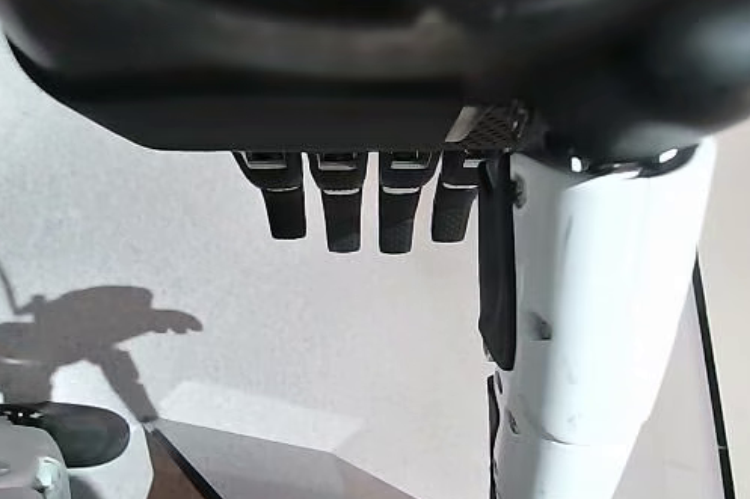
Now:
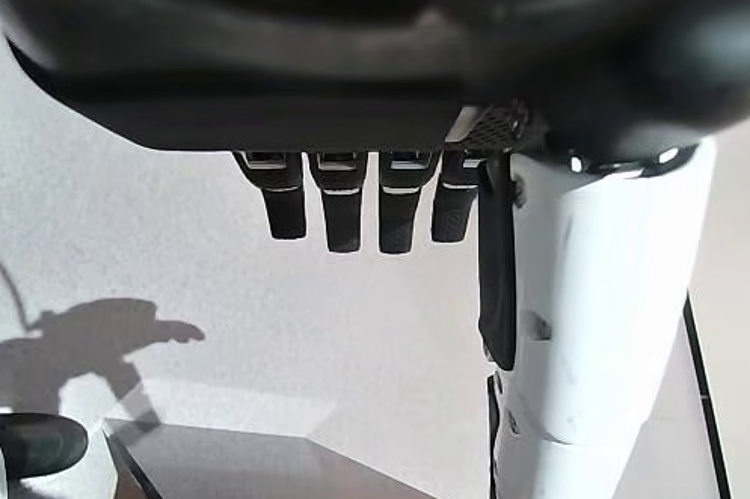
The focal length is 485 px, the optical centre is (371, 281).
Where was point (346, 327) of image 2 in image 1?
[377, 347]
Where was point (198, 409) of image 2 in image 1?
[233, 415]
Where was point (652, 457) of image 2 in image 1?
out of view
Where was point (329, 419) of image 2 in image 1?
[355, 437]
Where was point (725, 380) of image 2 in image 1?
[744, 433]
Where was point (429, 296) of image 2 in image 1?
[459, 322]
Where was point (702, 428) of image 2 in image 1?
[718, 481]
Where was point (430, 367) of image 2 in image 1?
[455, 393]
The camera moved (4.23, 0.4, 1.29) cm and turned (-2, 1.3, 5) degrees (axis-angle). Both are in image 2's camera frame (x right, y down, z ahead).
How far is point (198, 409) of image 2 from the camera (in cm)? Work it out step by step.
In image 1: (233, 415)
Lens distortion: small
With the camera's turn undone = (233, 415) rotated by (2, -1.3, -5) degrees = (234, 410)
Shift in x = 234 - 198 = 36 px
Pixels from centre = 234 - 371 = -137 px
Depth = (focal length * move right - pixels from centre * move ahead) / shift = (485 * 4.23 - (-137) * 1.29) / 36 = (2051.55 - (-176.73)) / 36 = 2228.28 / 36 = 61.9 cm
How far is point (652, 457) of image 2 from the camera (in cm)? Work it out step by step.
In image 1: out of view, so can't triangulate
Depth by eye ~ 130.2 cm
